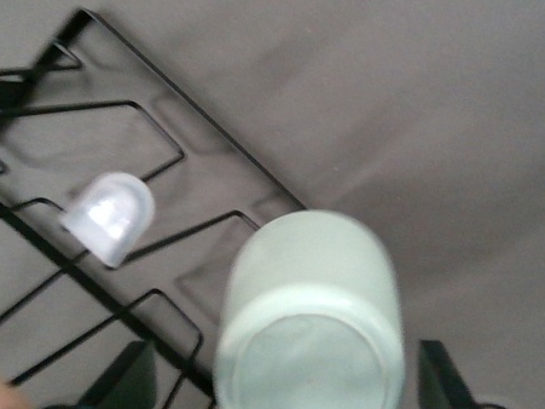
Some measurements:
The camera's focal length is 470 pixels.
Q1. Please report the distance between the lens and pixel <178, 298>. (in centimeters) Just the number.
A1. 30.5

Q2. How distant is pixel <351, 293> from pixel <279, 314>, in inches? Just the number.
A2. 0.8

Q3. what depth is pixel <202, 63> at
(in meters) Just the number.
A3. 0.273

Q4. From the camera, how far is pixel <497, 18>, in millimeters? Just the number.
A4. 255

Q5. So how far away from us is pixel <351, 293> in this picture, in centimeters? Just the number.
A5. 13.2

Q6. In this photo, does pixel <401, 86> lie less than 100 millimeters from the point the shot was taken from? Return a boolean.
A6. false

